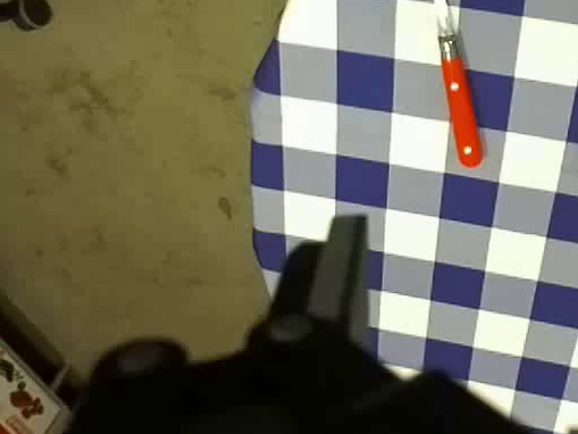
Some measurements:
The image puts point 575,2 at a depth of forty-eight centimetres.
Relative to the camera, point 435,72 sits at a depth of fifty-five centimetres.
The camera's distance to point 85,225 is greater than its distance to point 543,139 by one hundred thirty-five centimetres.
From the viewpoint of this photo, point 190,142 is one hundred sixty-four centimetres away.
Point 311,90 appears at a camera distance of fifty-nine centimetres.
